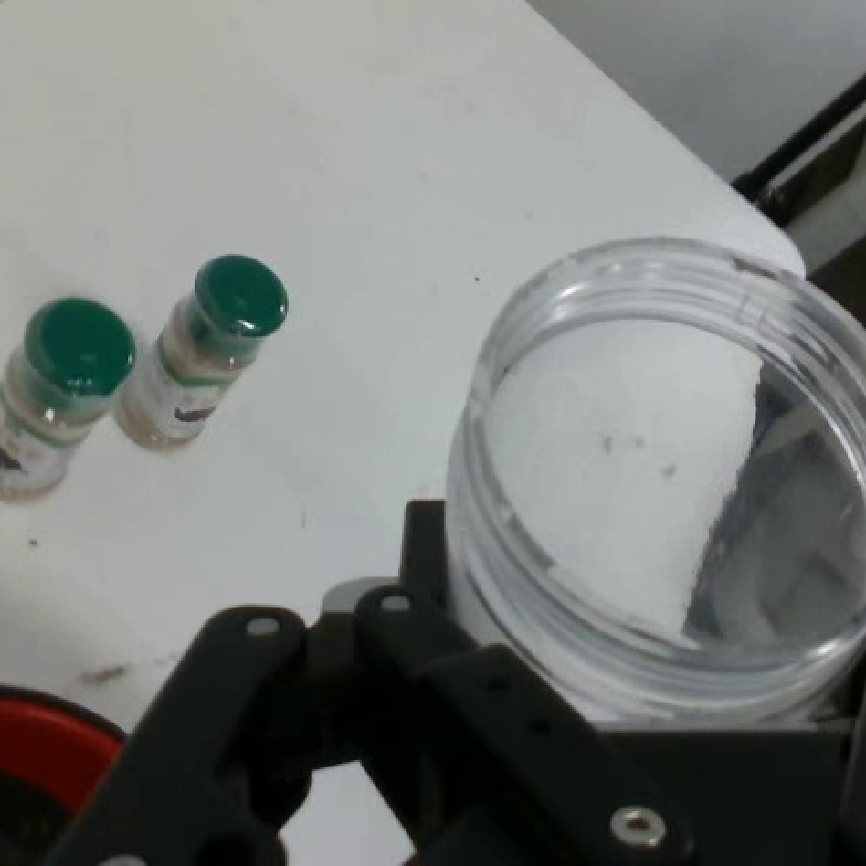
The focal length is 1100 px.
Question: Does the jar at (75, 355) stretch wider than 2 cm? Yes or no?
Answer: yes

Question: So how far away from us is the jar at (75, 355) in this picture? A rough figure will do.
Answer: Around 37 cm.

